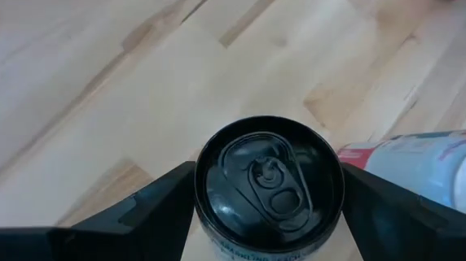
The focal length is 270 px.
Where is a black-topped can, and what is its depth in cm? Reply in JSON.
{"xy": [270, 174], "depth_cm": 10.1}
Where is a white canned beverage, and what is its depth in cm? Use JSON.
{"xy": [441, 164], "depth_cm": 15.0}
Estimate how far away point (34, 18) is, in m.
0.21
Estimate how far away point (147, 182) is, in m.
0.22
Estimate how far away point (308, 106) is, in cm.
25.9
